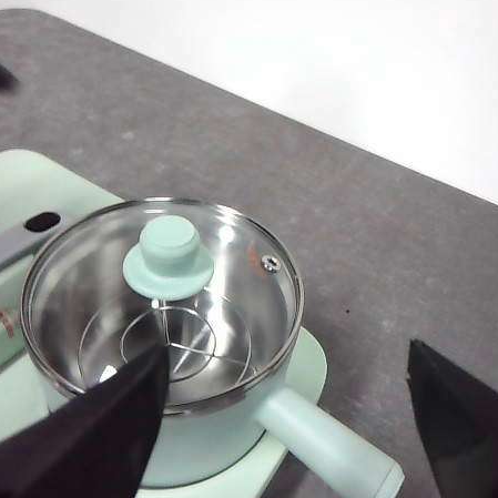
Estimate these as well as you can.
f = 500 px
(1) Would the mint-green knob appear on the right or left if this photo were shown mirrored?
Solution: Right.
(2) Relative to the lid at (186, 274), does the gripper go away from or toward it when sliding slightly right in the camera's view?
Solution: Away from.
(3) Which side of the frame should the arm head for if it wants to touch the mint-green knob: right or left?
Solution: Left.
